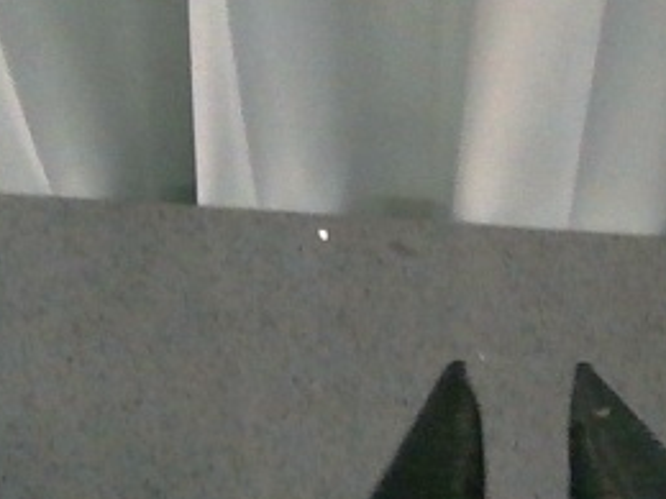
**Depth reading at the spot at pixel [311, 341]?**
51.0cm

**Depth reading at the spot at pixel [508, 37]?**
50.2cm

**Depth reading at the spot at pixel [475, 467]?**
8.4cm

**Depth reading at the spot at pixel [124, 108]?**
59.5cm

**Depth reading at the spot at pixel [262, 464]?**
45.0cm

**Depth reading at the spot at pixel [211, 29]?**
51.0cm

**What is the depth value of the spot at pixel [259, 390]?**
48.6cm

